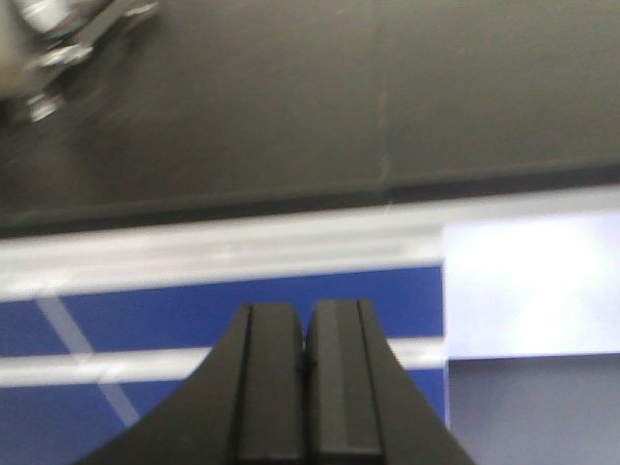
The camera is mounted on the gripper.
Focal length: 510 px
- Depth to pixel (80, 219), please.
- approx. 0.417 m
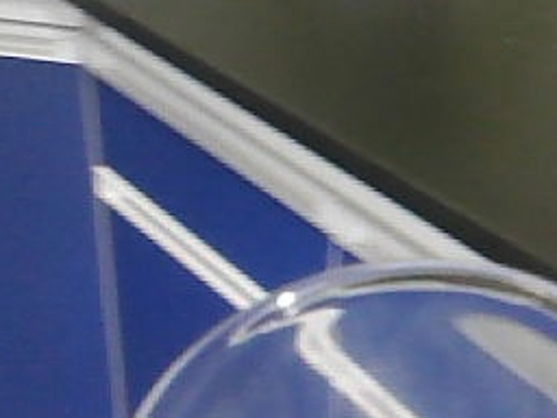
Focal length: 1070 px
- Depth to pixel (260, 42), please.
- approx. 0.903 m
